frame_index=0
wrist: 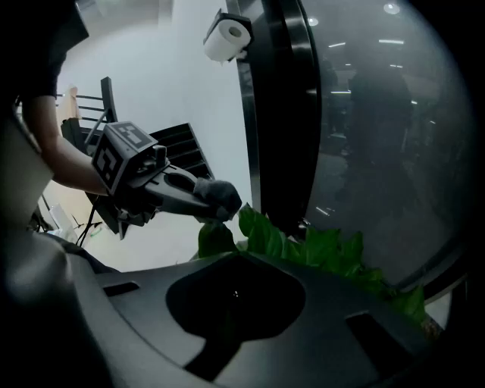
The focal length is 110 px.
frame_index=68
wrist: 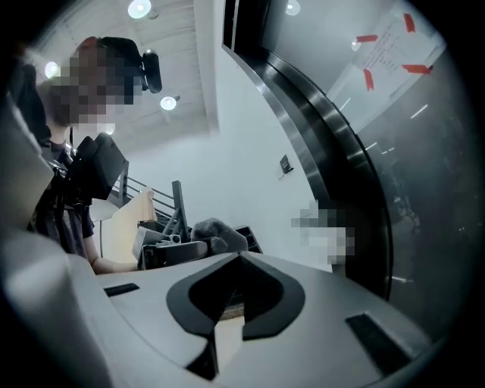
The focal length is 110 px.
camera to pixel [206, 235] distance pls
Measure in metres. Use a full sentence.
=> As far as I can tell, pixel [206, 235] is 0.168 m from the camera.
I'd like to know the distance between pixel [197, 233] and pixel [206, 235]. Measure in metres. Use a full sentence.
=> The vector from pixel [197, 233] to pixel [206, 235] has a length of 0.016 m.
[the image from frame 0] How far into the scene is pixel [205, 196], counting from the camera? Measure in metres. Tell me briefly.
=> Looking through the camera, pixel [205, 196] is about 0.164 m away.
